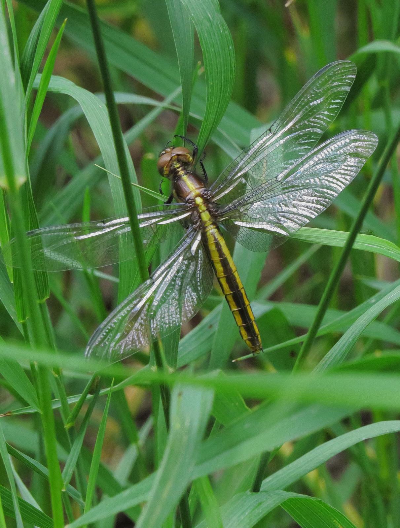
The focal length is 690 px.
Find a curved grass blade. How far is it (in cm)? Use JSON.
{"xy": [110, 164], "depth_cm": 12.3}
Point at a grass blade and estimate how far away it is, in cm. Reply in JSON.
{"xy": [97, 455], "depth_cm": 10.9}
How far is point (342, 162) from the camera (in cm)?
13.9
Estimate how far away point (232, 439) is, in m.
0.086
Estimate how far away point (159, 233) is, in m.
0.142
